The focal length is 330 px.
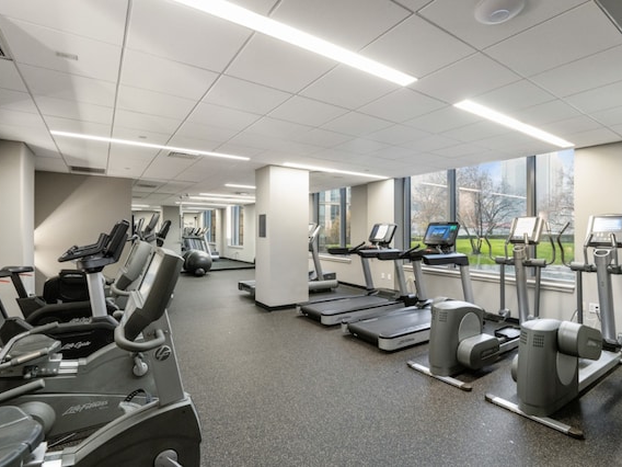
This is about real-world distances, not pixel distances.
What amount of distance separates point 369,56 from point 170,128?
8.57 ft

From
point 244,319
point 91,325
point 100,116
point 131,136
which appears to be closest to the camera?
point 91,325

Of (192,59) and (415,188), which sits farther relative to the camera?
(415,188)

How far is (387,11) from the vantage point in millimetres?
1777

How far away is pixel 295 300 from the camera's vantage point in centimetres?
609

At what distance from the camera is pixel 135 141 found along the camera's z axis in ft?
14.7

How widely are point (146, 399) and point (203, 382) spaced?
2.09ft

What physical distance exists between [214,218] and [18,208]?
11275mm

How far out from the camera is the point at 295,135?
407cm

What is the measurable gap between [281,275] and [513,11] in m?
4.89

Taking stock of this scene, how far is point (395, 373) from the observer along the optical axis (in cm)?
329

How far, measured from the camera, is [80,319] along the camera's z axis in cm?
347

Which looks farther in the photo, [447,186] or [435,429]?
[447,186]

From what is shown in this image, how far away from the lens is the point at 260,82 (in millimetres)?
2658

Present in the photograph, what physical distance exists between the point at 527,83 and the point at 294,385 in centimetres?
323

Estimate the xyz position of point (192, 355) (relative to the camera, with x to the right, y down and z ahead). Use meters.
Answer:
(-1.35, 1.39, 3.77)

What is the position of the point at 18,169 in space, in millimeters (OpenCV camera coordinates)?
(-3931, -860, 4495)

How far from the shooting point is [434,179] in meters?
6.73

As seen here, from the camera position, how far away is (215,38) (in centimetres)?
206

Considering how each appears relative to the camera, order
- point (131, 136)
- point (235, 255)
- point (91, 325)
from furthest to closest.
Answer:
point (235, 255) → point (131, 136) → point (91, 325)

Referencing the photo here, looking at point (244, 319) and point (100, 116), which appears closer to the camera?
point (100, 116)

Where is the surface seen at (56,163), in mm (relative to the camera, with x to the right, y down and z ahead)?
(-4577, -1251, 6010)

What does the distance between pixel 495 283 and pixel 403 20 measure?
15.2 ft
